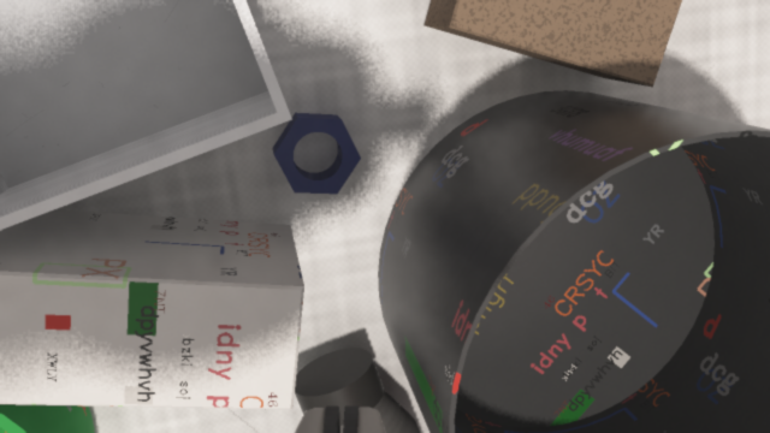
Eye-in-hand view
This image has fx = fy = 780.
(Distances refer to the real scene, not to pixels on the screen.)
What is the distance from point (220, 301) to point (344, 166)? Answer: 7 centimeters
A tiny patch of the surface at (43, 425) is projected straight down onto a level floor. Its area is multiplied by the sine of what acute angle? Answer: 0°
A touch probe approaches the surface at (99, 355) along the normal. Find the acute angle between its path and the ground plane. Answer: 90°
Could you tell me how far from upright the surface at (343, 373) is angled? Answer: 0°
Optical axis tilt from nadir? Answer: 18°
